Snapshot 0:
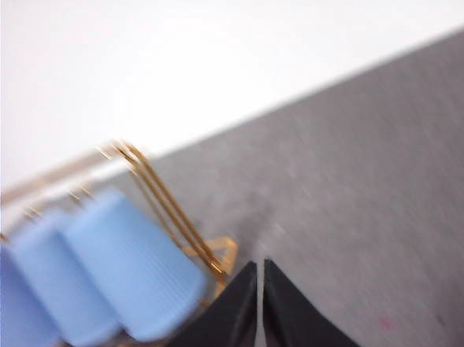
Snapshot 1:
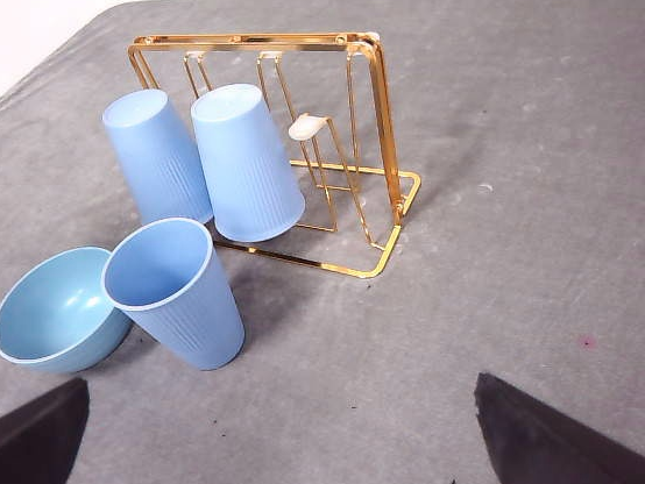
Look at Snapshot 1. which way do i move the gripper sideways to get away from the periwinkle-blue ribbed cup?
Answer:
Right.
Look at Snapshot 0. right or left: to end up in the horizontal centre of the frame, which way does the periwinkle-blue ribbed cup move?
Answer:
Right.
